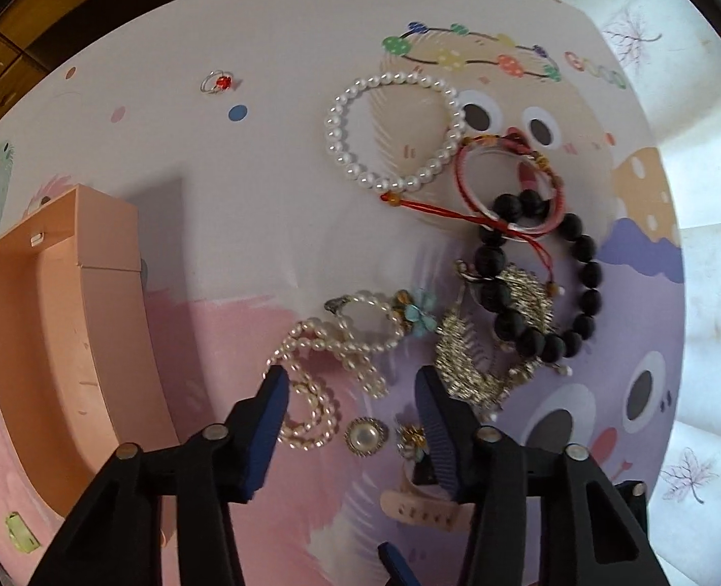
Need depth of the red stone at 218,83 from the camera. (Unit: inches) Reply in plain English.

Relative to the camera, the red stone at 218,83 sits at a depth of 5.0 inches.

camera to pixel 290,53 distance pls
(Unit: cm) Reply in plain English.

The distance from the camera to pixel 290,53 is 13.6 centimeters.

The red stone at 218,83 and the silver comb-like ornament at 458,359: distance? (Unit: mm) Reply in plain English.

Going straight from the red stone at 218,83 to the silver comb-like ornament at 458,359 covers 188 millimeters.

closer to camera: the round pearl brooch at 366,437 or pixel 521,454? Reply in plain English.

Comparing how far the round pearl brooch at 366,437 and pixel 521,454 are from the camera, the nearer is pixel 521,454.

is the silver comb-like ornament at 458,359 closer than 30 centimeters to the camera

Yes

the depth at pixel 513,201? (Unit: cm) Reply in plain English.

The camera is separated from pixel 513,201 by 13.3 centimeters.

